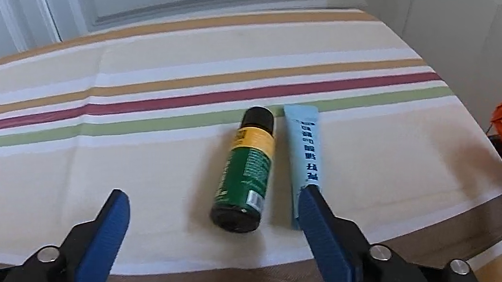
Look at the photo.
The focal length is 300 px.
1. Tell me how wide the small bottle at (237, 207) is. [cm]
2.1
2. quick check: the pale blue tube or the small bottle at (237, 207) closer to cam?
small bottle
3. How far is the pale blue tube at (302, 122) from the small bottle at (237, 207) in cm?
7.6
